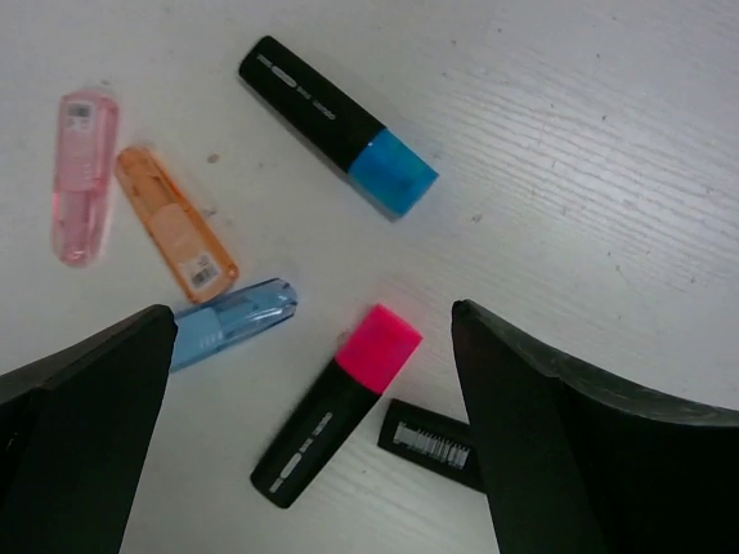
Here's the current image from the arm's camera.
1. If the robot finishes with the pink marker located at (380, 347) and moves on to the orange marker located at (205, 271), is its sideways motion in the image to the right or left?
left
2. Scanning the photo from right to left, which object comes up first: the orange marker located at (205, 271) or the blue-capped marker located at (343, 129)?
the blue-capped marker
